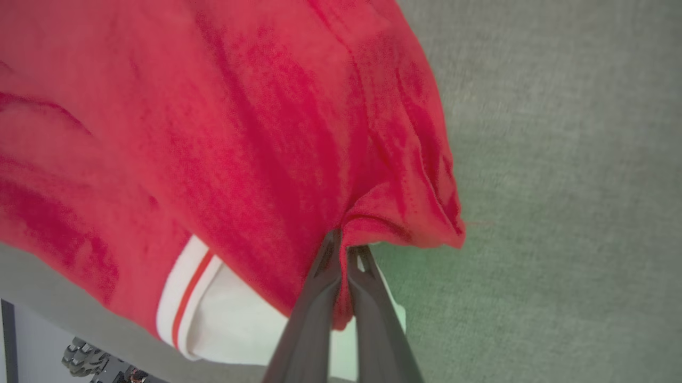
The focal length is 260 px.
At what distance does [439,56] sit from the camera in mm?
102

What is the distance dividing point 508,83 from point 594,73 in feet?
0.10

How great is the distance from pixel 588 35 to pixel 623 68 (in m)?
0.02

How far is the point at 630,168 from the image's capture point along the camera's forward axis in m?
0.09

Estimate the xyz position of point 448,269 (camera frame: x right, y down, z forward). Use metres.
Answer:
(0.044, 0.033, 0.107)

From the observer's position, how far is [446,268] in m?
0.11

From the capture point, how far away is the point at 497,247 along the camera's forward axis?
0.10 m

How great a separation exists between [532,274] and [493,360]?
4.0 centimetres

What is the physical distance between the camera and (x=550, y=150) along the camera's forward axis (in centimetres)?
9.5

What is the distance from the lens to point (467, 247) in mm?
104

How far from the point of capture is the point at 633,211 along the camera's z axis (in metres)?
0.09

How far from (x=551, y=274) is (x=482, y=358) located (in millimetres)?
45

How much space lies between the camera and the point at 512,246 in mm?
101

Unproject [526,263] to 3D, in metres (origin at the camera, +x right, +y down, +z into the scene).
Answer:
(0.072, 0.029, 0.100)

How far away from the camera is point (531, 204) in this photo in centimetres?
9.8

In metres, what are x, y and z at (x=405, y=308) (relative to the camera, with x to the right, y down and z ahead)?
(0.028, 0.051, 0.112)

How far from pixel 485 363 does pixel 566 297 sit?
0.04 metres

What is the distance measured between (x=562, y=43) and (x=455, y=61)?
0.04m
